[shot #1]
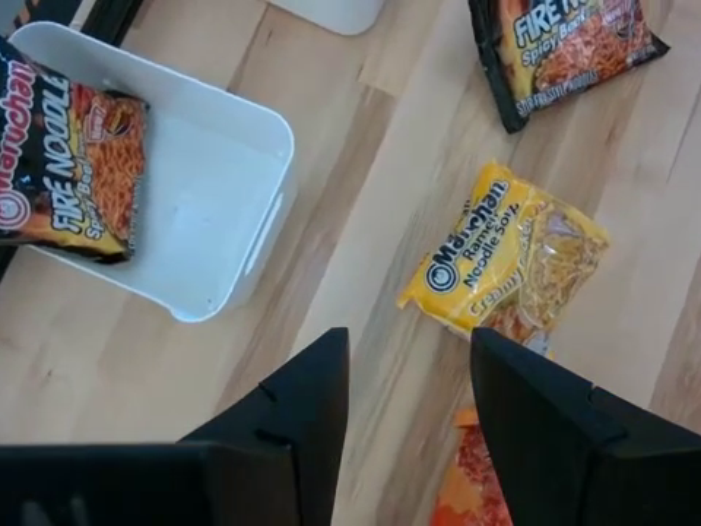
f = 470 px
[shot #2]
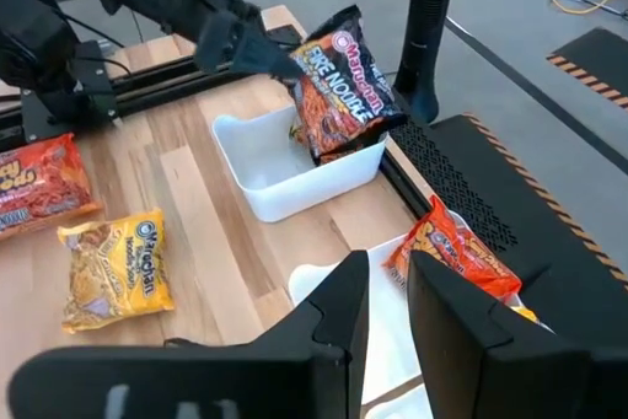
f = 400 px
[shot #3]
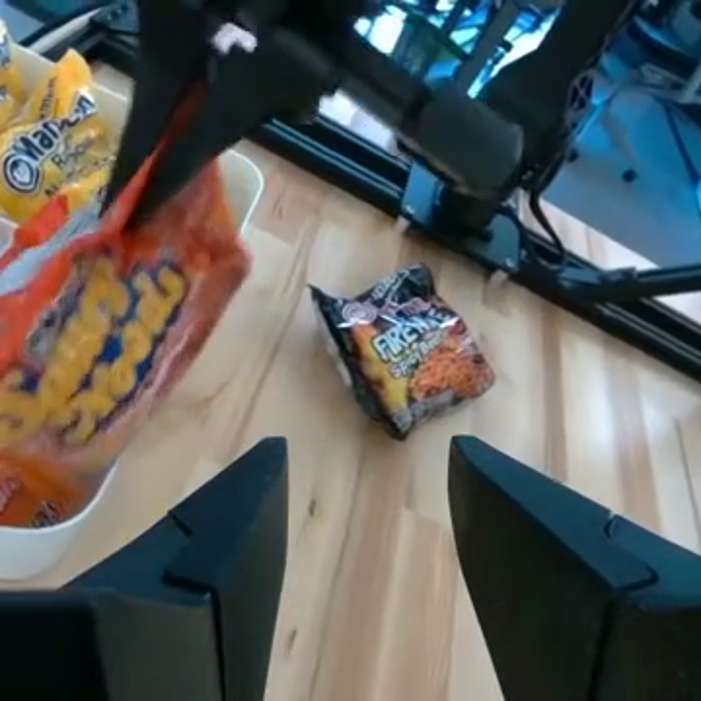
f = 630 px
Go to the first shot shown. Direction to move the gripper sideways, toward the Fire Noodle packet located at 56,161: left.
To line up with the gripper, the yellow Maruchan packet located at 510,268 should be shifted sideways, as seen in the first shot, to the left.
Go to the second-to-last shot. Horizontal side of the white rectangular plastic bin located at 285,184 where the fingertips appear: right
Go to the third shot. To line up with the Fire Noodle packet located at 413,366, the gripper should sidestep right.
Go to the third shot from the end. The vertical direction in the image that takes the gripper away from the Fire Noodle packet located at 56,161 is down.
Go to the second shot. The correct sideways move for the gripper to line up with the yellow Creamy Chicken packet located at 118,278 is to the left.
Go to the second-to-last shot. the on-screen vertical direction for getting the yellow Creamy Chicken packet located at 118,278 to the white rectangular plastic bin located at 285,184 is up
